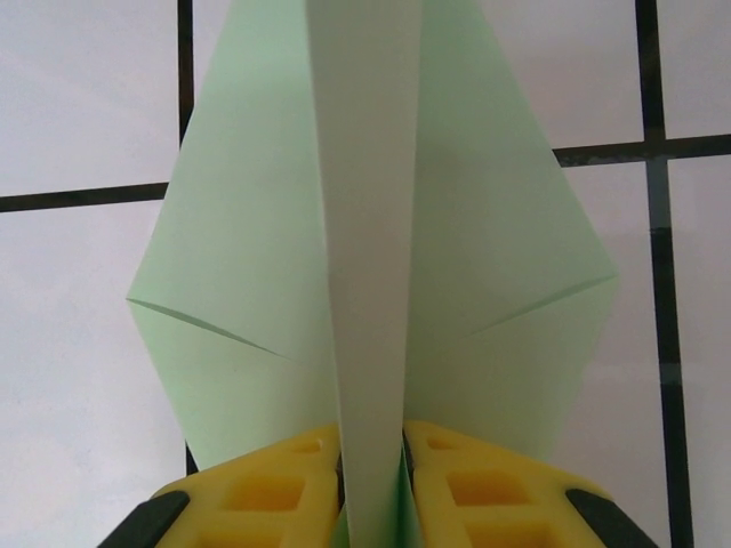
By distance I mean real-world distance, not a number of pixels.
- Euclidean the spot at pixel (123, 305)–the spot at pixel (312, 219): 5.1 centimeters.
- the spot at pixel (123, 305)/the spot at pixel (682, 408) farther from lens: The spot at pixel (123, 305).
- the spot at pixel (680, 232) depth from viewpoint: 8.8 centimeters.
